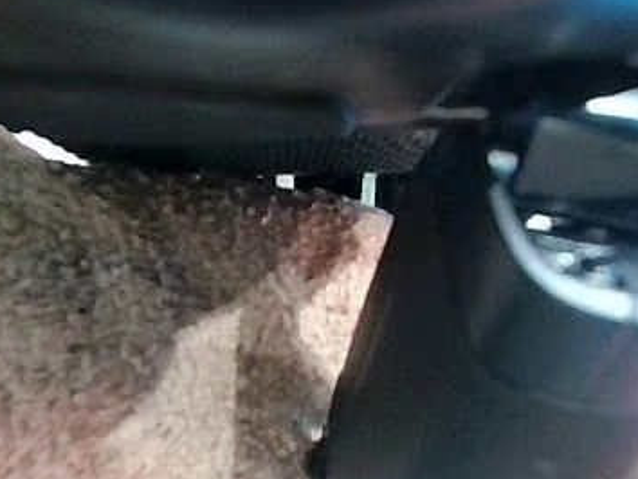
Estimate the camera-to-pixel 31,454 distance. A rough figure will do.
7 centimeters
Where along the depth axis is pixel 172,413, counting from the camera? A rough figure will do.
7 centimeters
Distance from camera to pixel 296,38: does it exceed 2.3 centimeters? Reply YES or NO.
YES
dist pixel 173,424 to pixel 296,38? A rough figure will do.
5 centimeters
